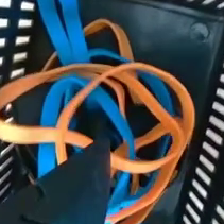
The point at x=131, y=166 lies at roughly 0.129 m from the camera.
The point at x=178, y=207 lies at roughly 0.184 m from the camera.
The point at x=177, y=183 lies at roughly 0.182 m from the camera.
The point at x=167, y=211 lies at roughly 0.186 m from the camera.
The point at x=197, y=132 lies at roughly 0.173 m from the camera.
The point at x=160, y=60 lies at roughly 0.163 m from the camera.
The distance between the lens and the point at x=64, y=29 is 0.147 m.
